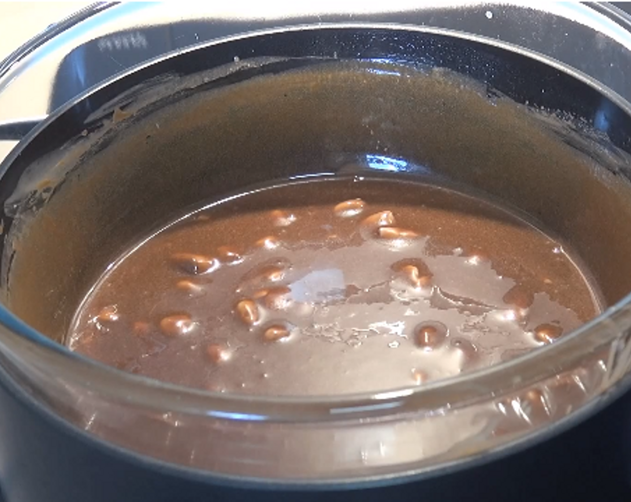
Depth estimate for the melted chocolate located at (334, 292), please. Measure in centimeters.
44.9 centimeters.
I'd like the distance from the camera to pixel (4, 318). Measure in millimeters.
345 millimeters.
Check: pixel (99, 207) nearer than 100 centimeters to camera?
Yes.
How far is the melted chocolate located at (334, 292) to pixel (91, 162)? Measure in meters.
0.101 meters.
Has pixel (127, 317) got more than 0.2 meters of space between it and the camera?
Yes.
